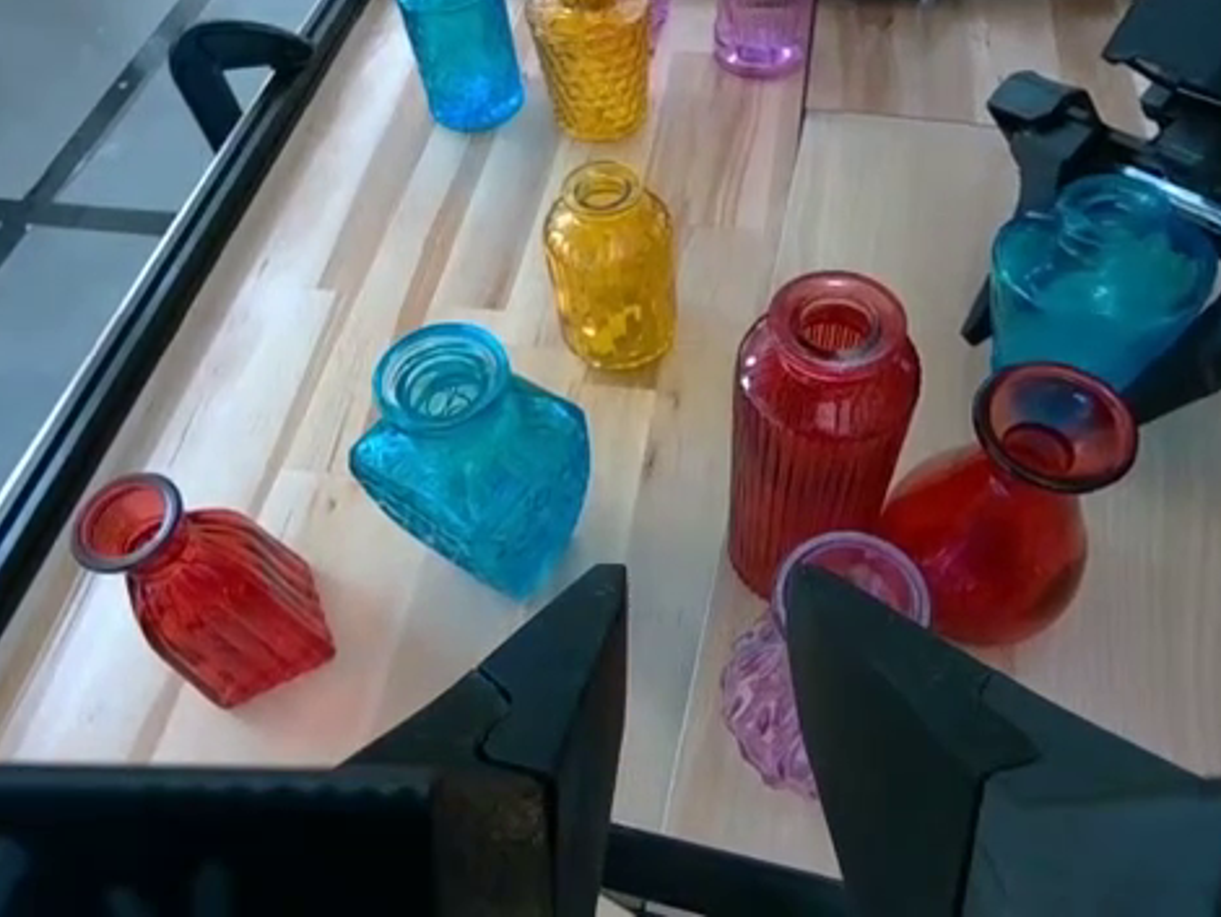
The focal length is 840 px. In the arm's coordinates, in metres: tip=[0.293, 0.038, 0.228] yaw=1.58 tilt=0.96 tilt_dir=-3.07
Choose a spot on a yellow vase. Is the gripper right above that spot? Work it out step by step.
Yellow vase: at (611, 253)
Where the gripper would land: (730, 863)
Error right in the image ≈ -0.038 m
Error up in the image ≈ 0.239 m
Image right, in the arm's axes = (cos(yaw), sin(yaw)) = (cos(1.58), sin(1.58)) = (-0.009, 1.000)
Image up, in the arm's axes = (-sin(yaw), cos(yaw)) = (-1.000, -0.009)
Move = error right × image right + error up × image up = -0.038 × (-0.009, 1.000) + 0.239 × (-1.000, -0.009) = (-0.239, -0.040) m
Goal = tip + move = (0.293, 0.038) + (-0.239, -0.040) = (0.054, -0.002) m
Length of the move = √((-0.239)² + (-0.040)²) = 0.242 m
Lined up (within 0.02 m)? 0.242 ≥ 0.02, so no
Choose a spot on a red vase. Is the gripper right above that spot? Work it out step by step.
Red vase: at (224, 593)
Where the gripper would land: (730, 863)
Error right in the image ≈ -0.179 m
Error up in the image ≈ 0.088 m
Image right, in the arm's axes = (cos(yaw), sin(yaw)) = (cos(1.58), sin(1.58)) = (-0.009, 1.000)
Image up, in the arm's axes = (-sin(yaw), cos(yaw)) = (-1.000, -0.009)
Move = error right × image right + error up × image up = -0.179 × (-0.009, 1.000) + 0.088 × (-1.000, -0.009) = (-0.086, -0.180) m
Goal = tip + move = (0.293, 0.038) + (-0.086, -0.180) = (0.207, -0.142) m
Length of the move = √((-0.086)² + (-0.180)²) = 0.199 m
Lined up (within 0.02 m)? 0.199 ≥ 0.02, so no
